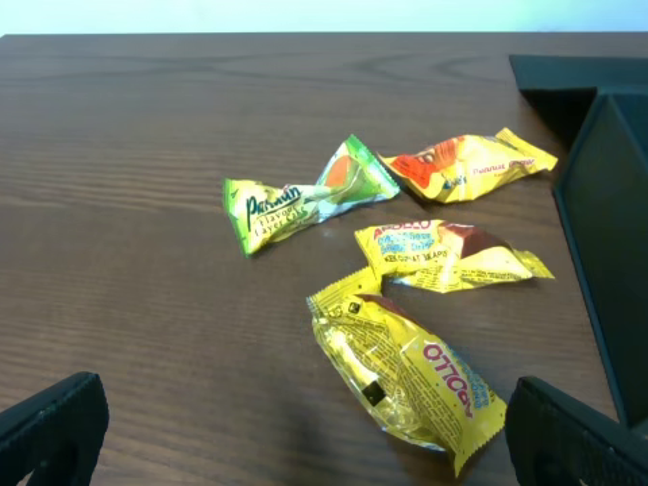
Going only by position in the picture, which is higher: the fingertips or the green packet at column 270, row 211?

the green packet at column 270, row 211

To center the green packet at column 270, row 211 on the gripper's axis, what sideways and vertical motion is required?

left 21 millimeters, down 37 millimeters

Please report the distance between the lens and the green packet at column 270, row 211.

roughly 293 millimeters

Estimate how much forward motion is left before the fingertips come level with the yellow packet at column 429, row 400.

roughly 77 millimeters

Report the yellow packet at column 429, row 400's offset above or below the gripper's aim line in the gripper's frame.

down 80 millimeters

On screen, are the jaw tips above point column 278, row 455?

yes

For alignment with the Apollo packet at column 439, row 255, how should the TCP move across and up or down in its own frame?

right 83 millimeters, down 51 millimeters

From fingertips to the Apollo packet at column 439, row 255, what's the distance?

roughly 191 millimeters

